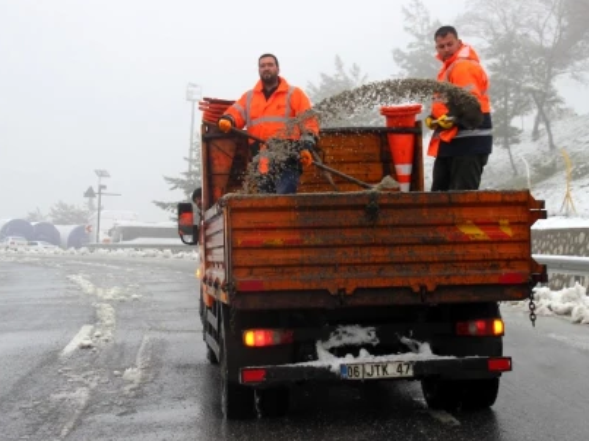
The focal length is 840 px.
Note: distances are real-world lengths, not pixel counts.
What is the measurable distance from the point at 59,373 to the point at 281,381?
10.6 ft

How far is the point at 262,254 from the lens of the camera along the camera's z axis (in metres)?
4.91

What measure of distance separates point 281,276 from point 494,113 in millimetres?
39406

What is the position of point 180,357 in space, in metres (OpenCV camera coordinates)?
(-1.16, 1.40, 8.54)

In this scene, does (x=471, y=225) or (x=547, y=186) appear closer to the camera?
(x=471, y=225)

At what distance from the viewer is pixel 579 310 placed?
11.1 m

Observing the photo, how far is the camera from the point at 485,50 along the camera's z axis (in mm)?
44931

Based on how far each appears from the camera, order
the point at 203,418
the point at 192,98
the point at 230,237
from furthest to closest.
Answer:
the point at 192,98 > the point at 203,418 > the point at 230,237

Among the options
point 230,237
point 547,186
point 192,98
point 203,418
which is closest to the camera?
point 230,237

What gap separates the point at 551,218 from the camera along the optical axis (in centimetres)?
2607

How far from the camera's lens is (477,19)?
167 feet

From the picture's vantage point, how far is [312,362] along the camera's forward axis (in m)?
5.21

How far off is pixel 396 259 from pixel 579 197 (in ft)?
91.4

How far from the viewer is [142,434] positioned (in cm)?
533

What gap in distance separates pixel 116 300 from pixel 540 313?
25.0 feet

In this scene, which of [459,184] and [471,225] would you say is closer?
[471,225]

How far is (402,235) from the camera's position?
197 inches

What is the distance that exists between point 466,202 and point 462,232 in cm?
19

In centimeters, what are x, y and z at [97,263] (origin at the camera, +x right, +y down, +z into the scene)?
(-814, 178, 3454)

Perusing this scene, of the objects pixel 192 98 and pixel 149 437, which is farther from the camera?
pixel 192 98

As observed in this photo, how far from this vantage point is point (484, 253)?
5087 mm

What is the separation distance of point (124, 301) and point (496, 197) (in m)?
11.0

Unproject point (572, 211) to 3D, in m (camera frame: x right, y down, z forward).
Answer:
(8.76, -0.30, 26.33)
